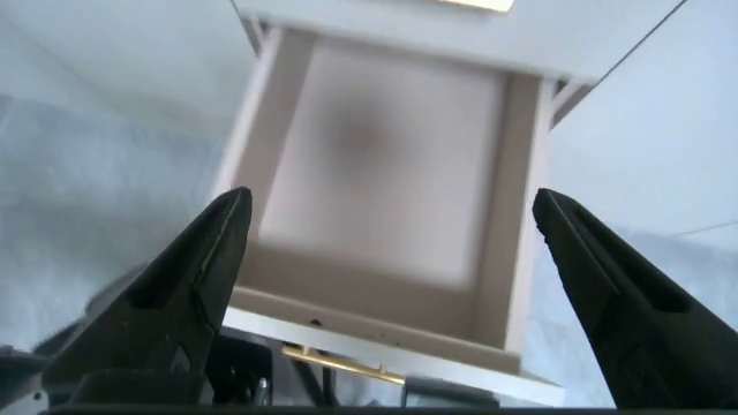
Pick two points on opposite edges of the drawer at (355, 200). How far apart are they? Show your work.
Actual span ≈ 32.9 cm
Edge pixels: (219, 172), (534, 238)
Span in pixels = √((534 − 219)² + (238 − 172)²) = 322 px
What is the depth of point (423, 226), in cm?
51.3
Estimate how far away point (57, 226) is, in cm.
91.2
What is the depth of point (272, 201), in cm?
52.8
